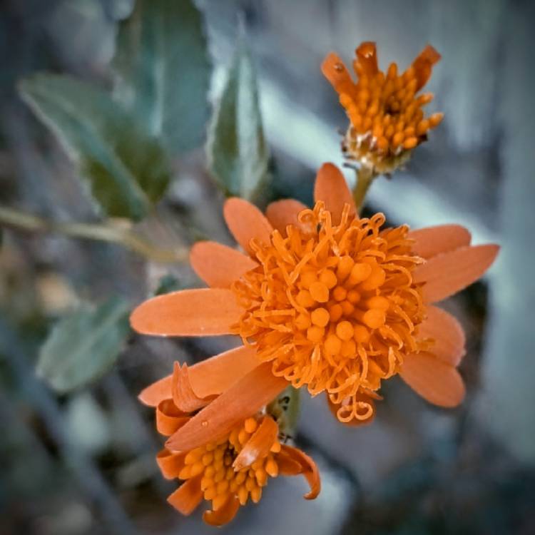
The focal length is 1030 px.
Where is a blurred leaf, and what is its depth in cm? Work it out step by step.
Location: (238, 133)
Endpoints: (238, 43), (238, 196)
Span in the image = 196 - 43 = 153 px
Real span ≈ 1.7 cm
Distance from the camera = focal length * real span / span in the image = 1030 * 1.7 / 153 = 11.4 cm
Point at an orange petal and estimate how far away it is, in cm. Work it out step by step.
Location: (230, 408)
Endpoints: (168, 448), (275, 376)
Span in the image = sqrt((275 - 168)^2 + (448 - 376)^2) = 129 px
Real span ≈ 1.2 cm
Distance from the camera = focal length * real span / span in the image = 1030 * 1.2 / 129 = 9.6 cm
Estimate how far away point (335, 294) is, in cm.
9.8
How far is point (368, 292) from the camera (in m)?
0.098
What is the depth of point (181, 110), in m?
0.135
